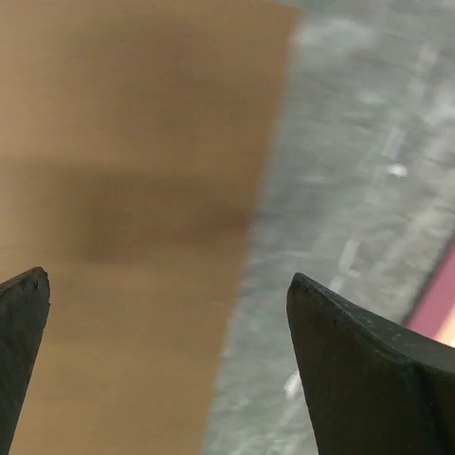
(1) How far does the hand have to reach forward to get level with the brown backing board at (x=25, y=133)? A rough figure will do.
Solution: 5 centimeters.
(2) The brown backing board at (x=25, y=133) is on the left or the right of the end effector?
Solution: Left.
